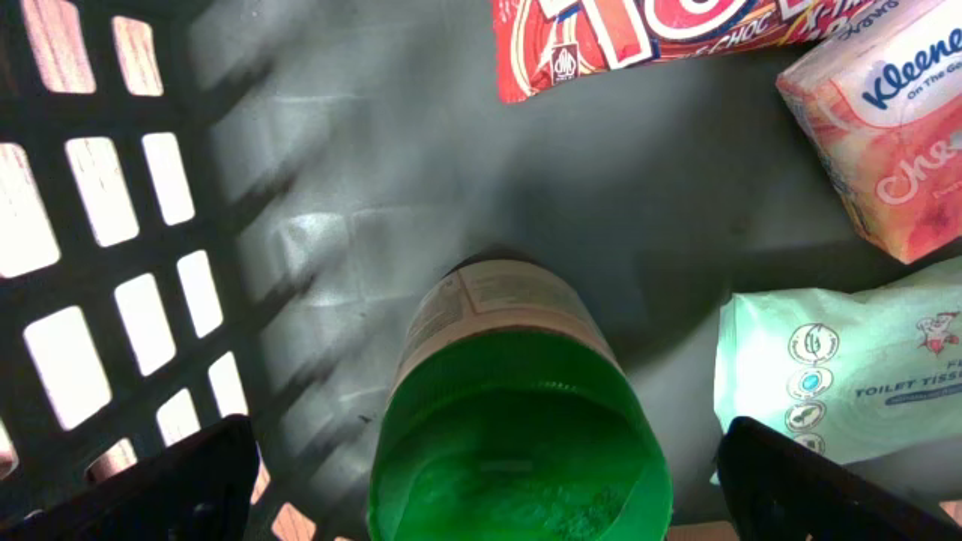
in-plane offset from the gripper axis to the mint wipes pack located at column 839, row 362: Right by 117 millimeters and down by 25 millimeters
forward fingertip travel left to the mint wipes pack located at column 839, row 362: 58 millimeters
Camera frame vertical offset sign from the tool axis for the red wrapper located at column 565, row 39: Up
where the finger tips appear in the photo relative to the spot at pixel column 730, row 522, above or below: Above
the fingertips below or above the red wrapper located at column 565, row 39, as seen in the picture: Below
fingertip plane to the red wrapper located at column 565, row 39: 82 millimeters
